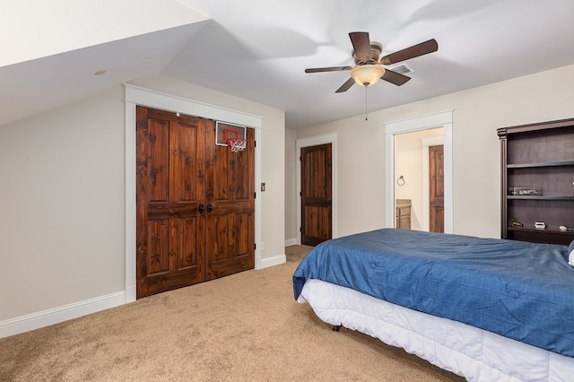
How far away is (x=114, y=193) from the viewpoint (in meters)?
2.75

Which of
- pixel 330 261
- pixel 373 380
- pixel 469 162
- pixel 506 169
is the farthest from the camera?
pixel 469 162

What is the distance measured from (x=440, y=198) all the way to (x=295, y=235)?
9.86 ft

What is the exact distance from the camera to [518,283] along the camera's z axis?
1.39m

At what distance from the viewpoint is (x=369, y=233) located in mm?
2773

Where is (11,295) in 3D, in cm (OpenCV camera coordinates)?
(-228, 86, 220)

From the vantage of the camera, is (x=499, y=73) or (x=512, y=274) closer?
(x=512, y=274)

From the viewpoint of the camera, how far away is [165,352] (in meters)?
1.94

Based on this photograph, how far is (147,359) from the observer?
1865 mm

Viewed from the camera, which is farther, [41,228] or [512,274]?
[41,228]

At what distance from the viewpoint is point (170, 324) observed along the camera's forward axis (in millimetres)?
2350

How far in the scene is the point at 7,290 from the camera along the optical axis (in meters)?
2.19

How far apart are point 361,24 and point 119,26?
1.66 meters

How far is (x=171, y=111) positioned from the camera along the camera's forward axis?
123 inches

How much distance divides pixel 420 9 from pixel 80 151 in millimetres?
3129

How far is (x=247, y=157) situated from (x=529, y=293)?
3317mm

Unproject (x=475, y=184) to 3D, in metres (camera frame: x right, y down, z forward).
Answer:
(2.41, -0.09, 3.41)

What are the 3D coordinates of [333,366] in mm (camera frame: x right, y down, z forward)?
(308, 1170, 1779)

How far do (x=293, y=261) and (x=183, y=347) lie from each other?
2.57 m

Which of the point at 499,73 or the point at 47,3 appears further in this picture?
the point at 499,73

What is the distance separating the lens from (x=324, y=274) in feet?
7.20

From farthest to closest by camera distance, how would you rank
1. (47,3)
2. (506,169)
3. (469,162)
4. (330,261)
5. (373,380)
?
(469,162) > (506,169) > (330,261) > (373,380) > (47,3)

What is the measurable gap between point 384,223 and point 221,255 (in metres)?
2.54
